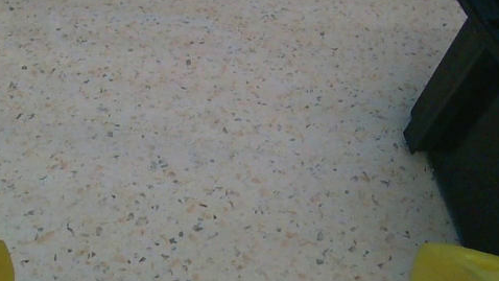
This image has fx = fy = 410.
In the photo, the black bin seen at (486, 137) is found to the right of the gripper.
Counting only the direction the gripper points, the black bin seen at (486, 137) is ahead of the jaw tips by 6.9 centimetres.
